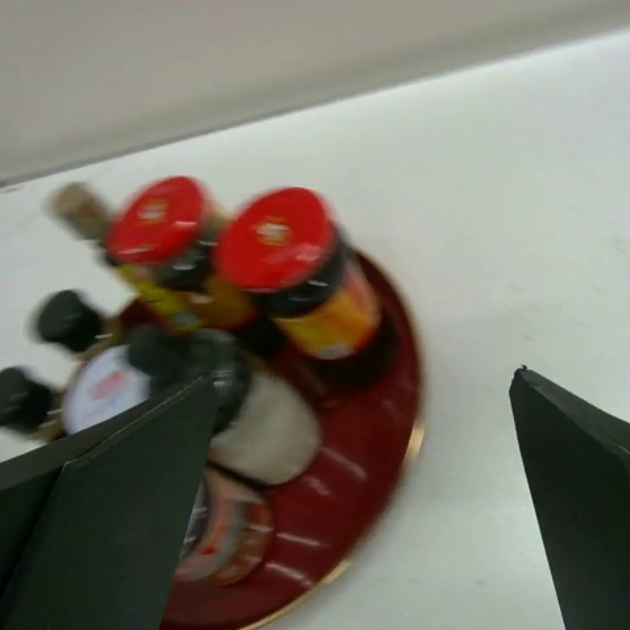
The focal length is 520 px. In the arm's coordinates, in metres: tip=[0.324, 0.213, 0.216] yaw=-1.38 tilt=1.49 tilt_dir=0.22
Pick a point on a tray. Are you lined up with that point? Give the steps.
Tray: at (331, 505)
Going straight down, the gripper lands at: (480, 533)
Offset right in the image ≈ -0.091 m
Offset up in the image ≈ 0.024 m
Image right, in the arm's axes = (cos(yaw), sin(yaw)) = (cos(-1.38), sin(-1.38)) = (0.190, -0.982)
Image up, in the arm's axes = (-sin(yaw), cos(yaw)) = (0.982, 0.190)
Move = offset right × image right + offset up × image up = -0.091 × (0.190, -0.982) + 0.024 × (0.982, 0.190) = (0.006, 0.094) m
New position = tip + move = (0.324, 0.213) + (0.006, 0.094) = (0.330, 0.307) m
Distance to move = √(0.006² + 0.094²) = 0.094 m
Lined up (within 0.02 m)? 0.094 ≥ 0.02, so no
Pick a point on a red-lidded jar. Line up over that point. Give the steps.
Red-lidded jar: at (285, 253)
Going straight down, the gripper lands at: (480, 533)
Offset right in the image ≈ -0.057 m
Offset up in the image ≈ 0.105 m
Image right, in the arm's axes = (cos(yaw), sin(yaw)) = (cos(-1.38), sin(-1.38)) = (0.190, -0.982)
Image up, in the arm's axes = (-sin(yaw), cos(yaw)) = (0.982, 0.190)
Move = offset right × image right + offset up × image up = -0.057 × (0.190, -0.982) + 0.105 × (0.982, 0.190) = (0.092, 0.076) m
New position = tip + move = (0.324, 0.213) + (0.092, 0.076) = (0.416, 0.289) m
Distance to move = √(0.092² + 0.076²) = 0.119 m
Already lined up (within 0.02 m)? 0.119 ≥ 0.02, so no
